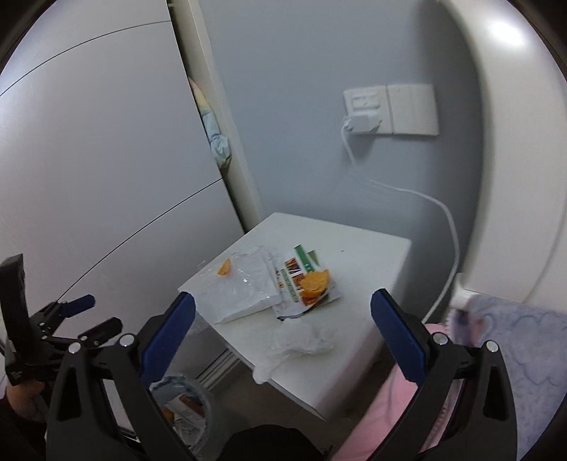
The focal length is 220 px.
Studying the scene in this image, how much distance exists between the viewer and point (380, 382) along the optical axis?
0.557 meters

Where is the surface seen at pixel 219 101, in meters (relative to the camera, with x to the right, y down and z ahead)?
(-0.170, -0.358, 0.498)

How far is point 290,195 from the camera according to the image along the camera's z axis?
0.579m

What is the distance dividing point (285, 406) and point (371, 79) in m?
0.925

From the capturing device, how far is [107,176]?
36.8 centimetres

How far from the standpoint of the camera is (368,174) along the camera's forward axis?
40.1cm

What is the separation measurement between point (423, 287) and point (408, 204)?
0.226 m

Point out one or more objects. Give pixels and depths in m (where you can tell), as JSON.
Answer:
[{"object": "clear plastic bag", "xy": [245, 287]}, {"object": "small orange peel", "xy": [224, 268], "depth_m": 0.411}, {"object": "white nightstand", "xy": [358, 255], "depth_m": 0.379}, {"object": "printed wrapper", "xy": [294, 280], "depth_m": 0.368}, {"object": "larger orange peel", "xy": [314, 282], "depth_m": 0.330}, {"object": "lined trash bin", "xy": [184, 401], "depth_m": 0.449}]

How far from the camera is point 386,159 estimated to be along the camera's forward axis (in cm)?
35.7

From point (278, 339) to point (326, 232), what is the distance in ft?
0.870

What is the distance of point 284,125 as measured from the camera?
459 millimetres

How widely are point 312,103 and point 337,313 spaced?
0.390 m

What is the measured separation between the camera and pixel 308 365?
0.234m

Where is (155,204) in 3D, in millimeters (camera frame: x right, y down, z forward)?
(-314, -70, 475)

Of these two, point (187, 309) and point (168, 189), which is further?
point (168, 189)

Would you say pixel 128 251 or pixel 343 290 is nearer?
pixel 343 290

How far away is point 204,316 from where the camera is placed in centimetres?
34.6

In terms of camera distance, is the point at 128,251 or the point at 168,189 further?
the point at 168,189
